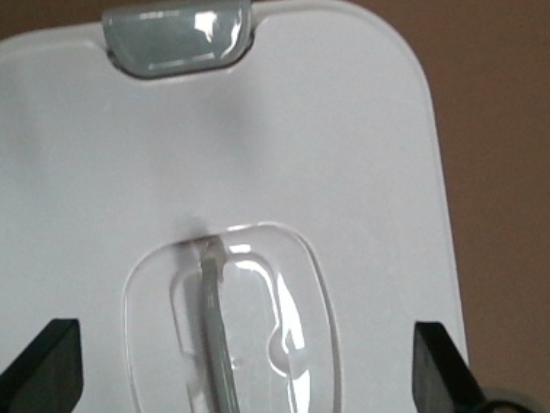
Q1. Looking at the wrist camera feed, what's the up/down separation between the white lid seen at (293, 147) and the gripper's pointing line?
A1. up by 4.9 cm

Q2. How far away along the pointing direction is the white lid seen at (293, 147) from the gripper fingertips?
A2. 10.4 cm

Q3. Identify whether the white lid seen at (293, 147) is left or right of the gripper in the image.
A3. right

